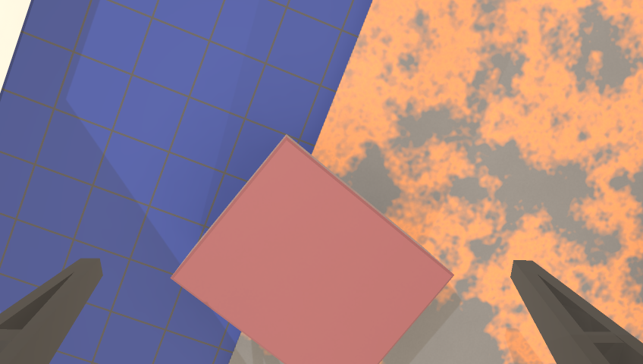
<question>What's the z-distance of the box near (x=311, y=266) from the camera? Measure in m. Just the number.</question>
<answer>0.153</answer>
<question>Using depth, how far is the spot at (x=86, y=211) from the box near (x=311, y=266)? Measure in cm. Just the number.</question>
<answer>9.0</answer>
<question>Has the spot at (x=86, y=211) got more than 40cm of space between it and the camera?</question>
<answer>No.</answer>
